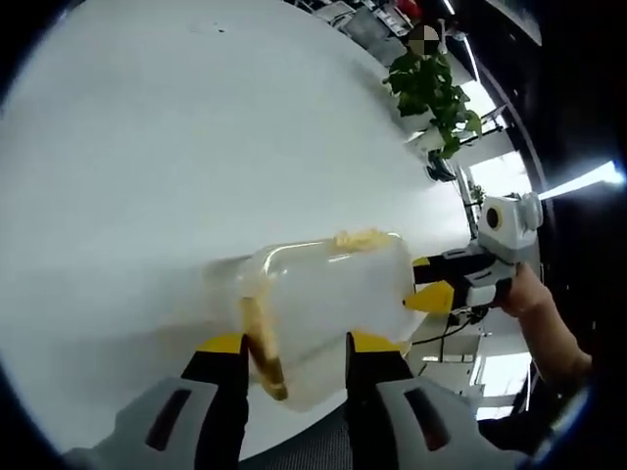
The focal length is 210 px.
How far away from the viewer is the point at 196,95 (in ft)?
0.518

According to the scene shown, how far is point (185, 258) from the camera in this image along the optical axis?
0.447ft

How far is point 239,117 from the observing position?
188mm

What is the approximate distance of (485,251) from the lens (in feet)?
0.650

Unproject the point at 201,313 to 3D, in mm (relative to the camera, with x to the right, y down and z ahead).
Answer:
(-80, 58, 135)

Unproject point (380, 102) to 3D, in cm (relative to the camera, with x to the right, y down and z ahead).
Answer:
(21.1, -38.9, 48.0)

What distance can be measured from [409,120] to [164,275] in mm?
734

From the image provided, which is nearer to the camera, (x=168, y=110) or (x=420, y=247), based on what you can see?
(x=168, y=110)

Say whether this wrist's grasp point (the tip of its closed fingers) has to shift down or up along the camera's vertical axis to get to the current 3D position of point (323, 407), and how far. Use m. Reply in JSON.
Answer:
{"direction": "down", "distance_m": 0.149}

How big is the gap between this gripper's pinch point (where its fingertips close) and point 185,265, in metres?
0.094

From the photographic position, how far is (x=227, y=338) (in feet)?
0.311

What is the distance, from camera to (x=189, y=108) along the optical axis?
15.3cm

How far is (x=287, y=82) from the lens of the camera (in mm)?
248

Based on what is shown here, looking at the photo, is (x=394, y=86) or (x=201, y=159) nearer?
(x=201, y=159)

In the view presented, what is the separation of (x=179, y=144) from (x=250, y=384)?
0.219 metres

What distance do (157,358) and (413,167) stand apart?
63.1cm

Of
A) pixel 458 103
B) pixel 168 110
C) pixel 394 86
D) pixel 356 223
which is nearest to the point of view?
pixel 168 110

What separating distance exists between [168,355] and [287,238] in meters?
0.149

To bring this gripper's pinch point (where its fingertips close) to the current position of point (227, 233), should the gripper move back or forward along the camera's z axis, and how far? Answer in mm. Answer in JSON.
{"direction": "forward", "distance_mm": 38}

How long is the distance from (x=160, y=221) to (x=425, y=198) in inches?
23.08

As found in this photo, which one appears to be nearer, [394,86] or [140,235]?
[140,235]

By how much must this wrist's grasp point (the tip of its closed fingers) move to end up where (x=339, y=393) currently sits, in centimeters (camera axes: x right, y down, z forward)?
(4.2, 14.1, 7.6)

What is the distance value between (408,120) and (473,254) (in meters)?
0.542

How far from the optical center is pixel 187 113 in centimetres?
15.1

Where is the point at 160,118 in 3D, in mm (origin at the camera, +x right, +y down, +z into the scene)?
(-136, -109, 132)

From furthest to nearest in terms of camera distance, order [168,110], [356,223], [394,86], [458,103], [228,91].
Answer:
1. [394,86]
2. [458,103]
3. [356,223]
4. [228,91]
5. [168,110]

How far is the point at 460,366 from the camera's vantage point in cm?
159.4
